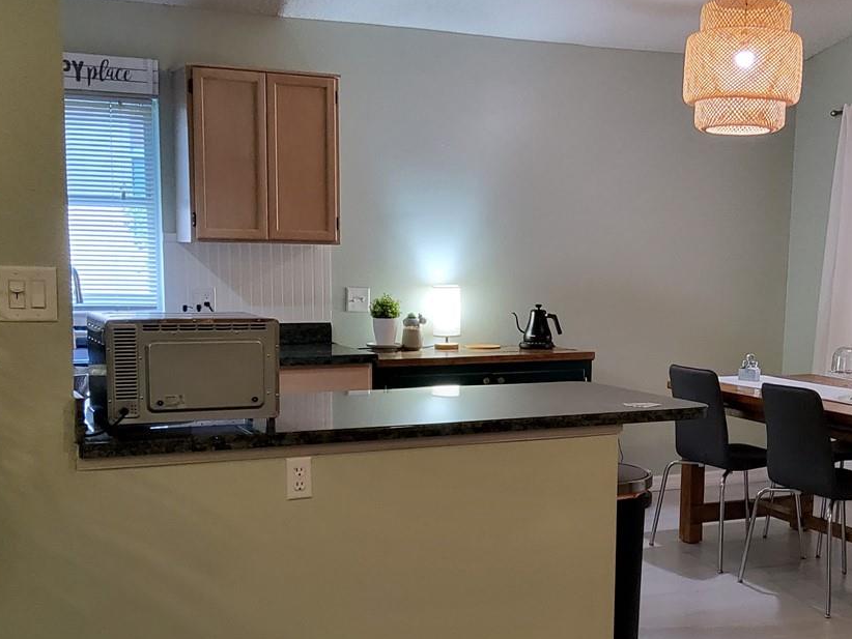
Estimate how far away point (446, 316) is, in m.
6.154
